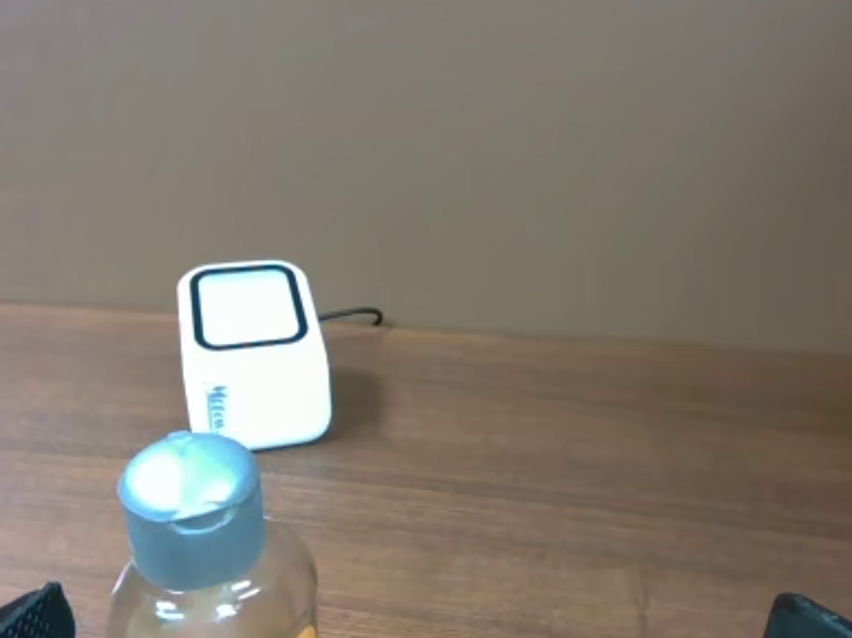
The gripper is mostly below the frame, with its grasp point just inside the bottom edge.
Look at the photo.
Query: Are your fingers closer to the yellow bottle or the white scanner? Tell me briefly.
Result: The yellow bottle is the closer one.
